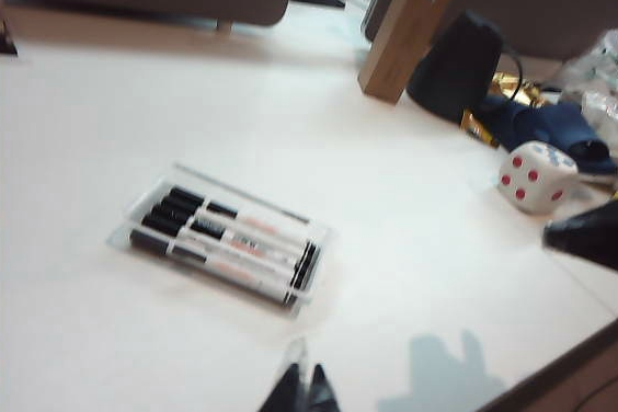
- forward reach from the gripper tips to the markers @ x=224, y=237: 0.289 m
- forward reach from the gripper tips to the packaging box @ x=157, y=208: 0.299 m
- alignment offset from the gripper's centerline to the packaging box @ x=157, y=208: 0.161 m to the left and 0.146 m down
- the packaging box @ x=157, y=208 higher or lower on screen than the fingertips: higher
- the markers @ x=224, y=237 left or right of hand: left
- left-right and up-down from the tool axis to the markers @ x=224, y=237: 0.105 m to the left and 0.168 m down
